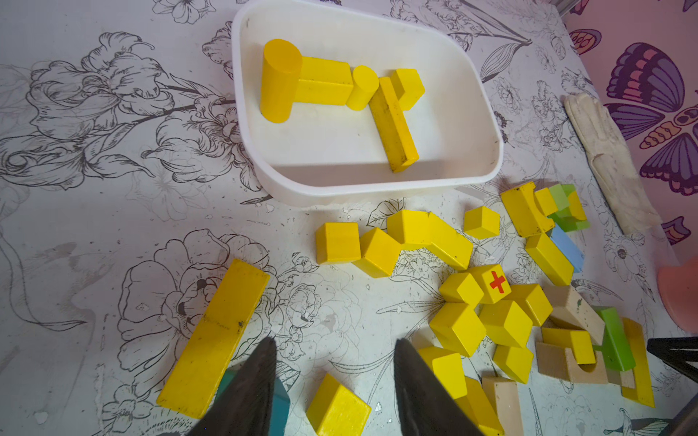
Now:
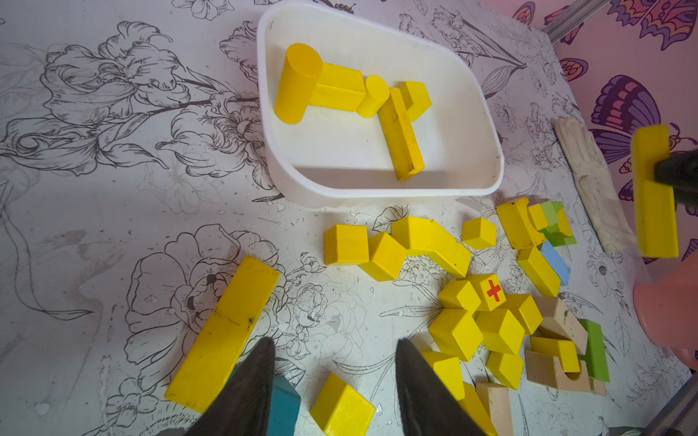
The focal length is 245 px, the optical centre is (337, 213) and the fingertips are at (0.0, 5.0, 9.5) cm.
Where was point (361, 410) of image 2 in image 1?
[355, 410]
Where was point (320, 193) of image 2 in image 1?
[305, 193]
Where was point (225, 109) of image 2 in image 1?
[210, 113]
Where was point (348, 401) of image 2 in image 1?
[342, 402]
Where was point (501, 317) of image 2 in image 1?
[506, 309]
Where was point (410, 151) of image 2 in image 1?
[403, 142]
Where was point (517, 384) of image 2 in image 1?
[526, 378]
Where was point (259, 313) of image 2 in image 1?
[249, 316]
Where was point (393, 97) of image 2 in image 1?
[383, 86]
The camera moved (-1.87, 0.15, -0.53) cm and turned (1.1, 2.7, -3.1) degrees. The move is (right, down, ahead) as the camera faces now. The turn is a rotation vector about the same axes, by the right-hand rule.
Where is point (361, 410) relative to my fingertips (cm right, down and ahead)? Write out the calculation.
Match in image 1: (355, 410)
Lens distortion: small
Corrected for the turn = (355, 410) rotated by (-1.1, -2.7, 3.1) degrees = (333, 418)
Disparity in x = 333 - 361 = -28 px
Pixels from centre = 333 - 337 = -4 px
Depth = (focal length × move right - pixels from centre × move ahead) / disparity = (245 × (-1.87) - (-4) × (-0.53)) / (-28) = (-458.15 - 2.12) / (-28) = -460.27 / (-28) = 16.4 cm
Right of the camera ≈ 1.6 cm
Down from the camera ≈ 12.3 cm
Offset = (right, down, depth) - fingertips = (1.6, 12.3, 16.4) - (0.0, 5.0, 9.5) = (1.6, 7.3, 6.9) cm
Is that point where the fingertips would close? no
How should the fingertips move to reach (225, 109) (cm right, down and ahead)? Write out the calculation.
Match in image 1: (210, 113)
Lens distortion: small
Corrected for the turn = (210, 113) rotated by (-1.1, -2.7, 3.1) degrees = (202, 109)
Disparity in x = 202 - 225 = -23 px
Pixels from centre = 202 - 337 = -135 px
Depth = (focal length × move right - pixels from centre × move ahead) / disparity = (245 × (-1.87) - (-135) × (-0.53)) / (-23) = (-458.15 - 71.55) / (-23) = -529.7 / (-23) = 23.0 cm
Right of the camera ≈ -10.5 cm
Down from the camera ≈ -9.2 cm
Offset = (right, down, depth) - fingertips = (-10.5, -9.2, 23.0) - (0.0, 5.0, 9.5) = (-10.5, -14.2, 13.5) cm
Is that point where the fingertips would close? no
